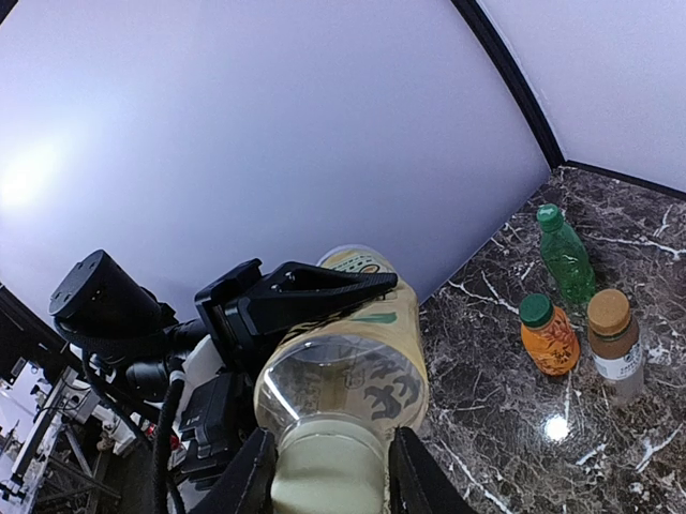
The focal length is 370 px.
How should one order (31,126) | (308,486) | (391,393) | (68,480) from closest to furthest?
1. (308,486)
2. (391,393)
3. (31,126)
4. (68,480)

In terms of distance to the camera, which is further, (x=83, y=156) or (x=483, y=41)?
(x=483, y=41)

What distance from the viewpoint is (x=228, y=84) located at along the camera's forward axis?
0.51m

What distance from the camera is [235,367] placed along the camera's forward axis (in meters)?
0.20

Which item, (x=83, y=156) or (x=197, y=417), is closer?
(x=197, y=417)

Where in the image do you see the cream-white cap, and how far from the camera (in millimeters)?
(327, 477), 78 millimeters

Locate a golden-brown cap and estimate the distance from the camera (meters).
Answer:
(609, 311), 0.243 meters

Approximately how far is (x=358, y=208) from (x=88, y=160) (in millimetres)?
472

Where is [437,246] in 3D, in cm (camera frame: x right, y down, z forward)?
(20.5, -2.2, 69.9)

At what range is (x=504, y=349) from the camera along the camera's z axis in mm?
486

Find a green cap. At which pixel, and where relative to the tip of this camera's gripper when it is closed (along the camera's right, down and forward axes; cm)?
[536, 311], offset (22.2, 0.6, 26.4)

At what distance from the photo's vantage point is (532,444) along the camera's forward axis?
35.8 cm

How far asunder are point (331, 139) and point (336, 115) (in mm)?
42

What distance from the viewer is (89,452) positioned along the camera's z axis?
2708mm

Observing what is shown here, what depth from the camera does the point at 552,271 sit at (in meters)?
0.42

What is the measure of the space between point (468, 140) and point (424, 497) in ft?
2.23

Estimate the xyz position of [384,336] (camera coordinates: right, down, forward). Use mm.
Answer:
(19, 29, 133)

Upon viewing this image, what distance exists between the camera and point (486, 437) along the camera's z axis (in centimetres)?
41.0

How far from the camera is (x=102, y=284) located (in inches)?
7.90

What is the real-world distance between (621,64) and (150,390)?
0.68 m
